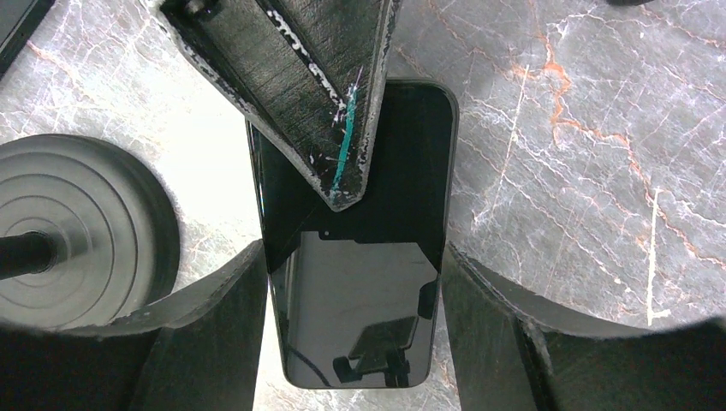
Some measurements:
what depth is the phone located at column 354, row 259 at
I need it in inches. approx. 5.5 inches
